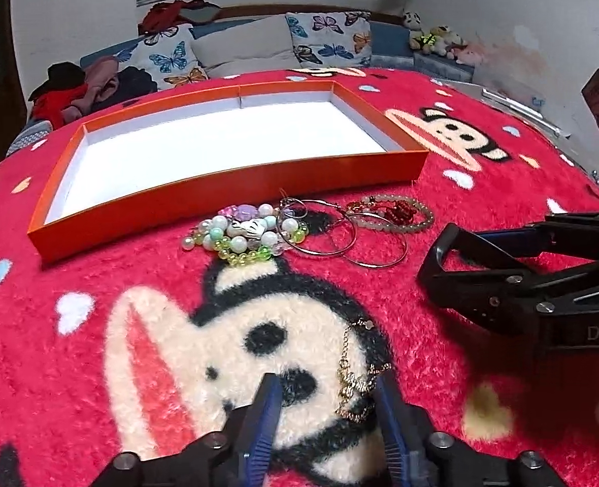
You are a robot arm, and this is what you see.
Question: How far does the camera sit from the surface at column 469, row 208? A rough figure will do.
Answer: 23cm

Question: How far is the surface at column 230, row 376 from me, looking through this camera? A rough figure will do.
Answer: 12cm

Question: farther from camera: the surface at column 173, row 61 than the surface at column 137, row 165? Reply YES or NO.
Answer: YES

Question: Which one's nearer, the surface at column 251, row 337 or the surface at column 494, row 261?
Answer: The surface at column 251, row 337

